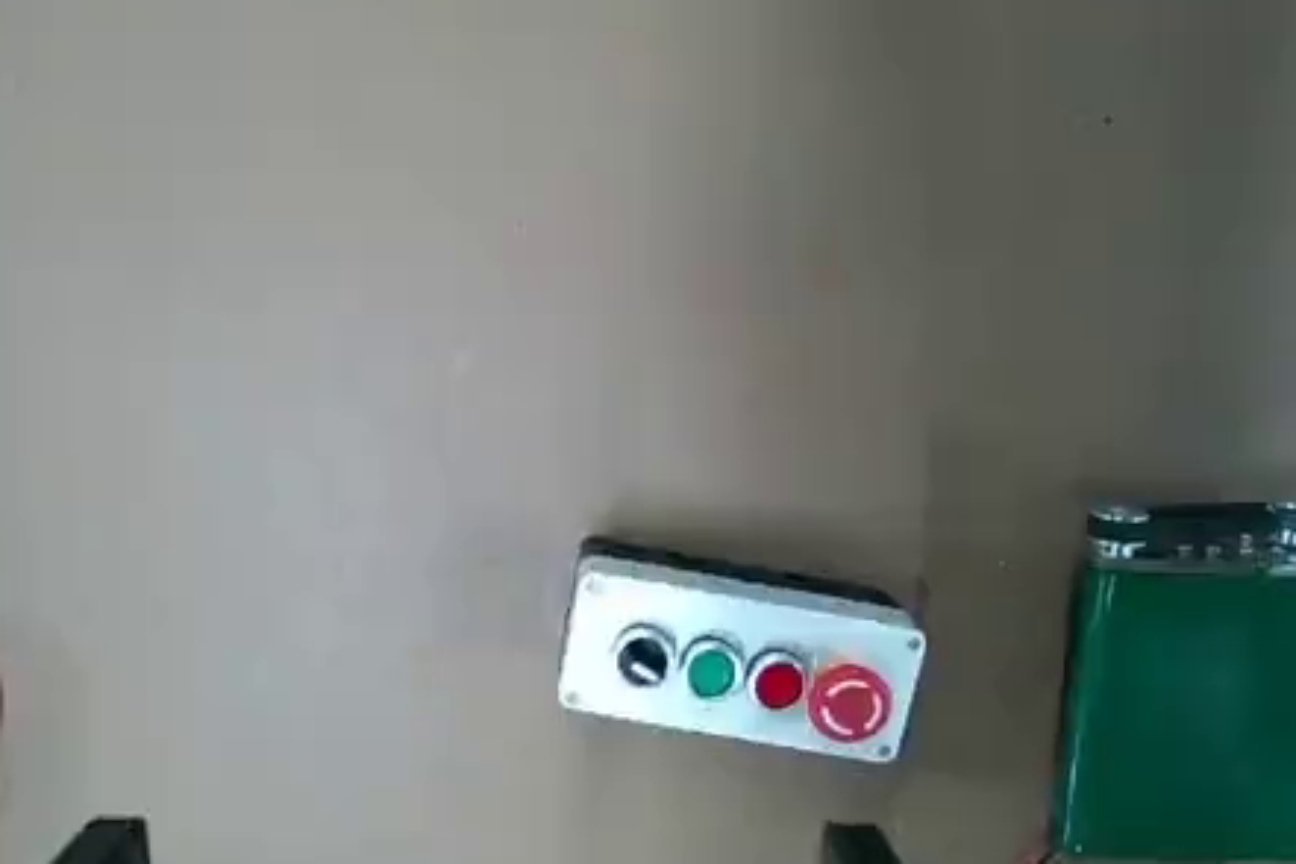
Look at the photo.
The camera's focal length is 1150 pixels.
Input: If I flick the round red button located at (853, 697) sideways toward whichever left-or-right border of the image is farthest, does it go left or right?
Output: left
Input: If a grasp were aimed at the exact centre of this view, on which side of the gripper would the round red button located at (853, 697) be, right or left?
Output: right
